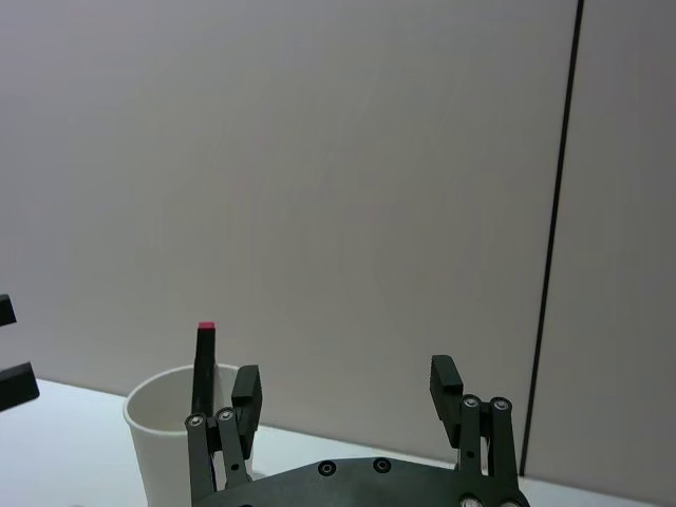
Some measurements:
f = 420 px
- how far is it the spot at (136, 344) to the spot at (561, 329)
(in cm) Round it.
- 44 cm
- Is the spot at (136, 344) at a shallower depth than the spot at (619, 268)?
- No
- I need the actual distance from the spot at (97, 405) to the spot at (565, 343), not the on-screen one. (in cm) Round it.
- 49 cm
- For this image, determine the depth of the spot at (561, 329). (in cm) Round it.
- 34 cm
- What distance is the spot at (97, 405) from the camera at? (in cm) Round it.
- 47 cm
- What's farther from the viewpoint: the spot at (643, 229) or the spot at (320, 355)?
- The spot at (320, 355)
- How far is the spot at (565, 343) from me, looking through this camera? (in cm) Round it.
- 34 cm
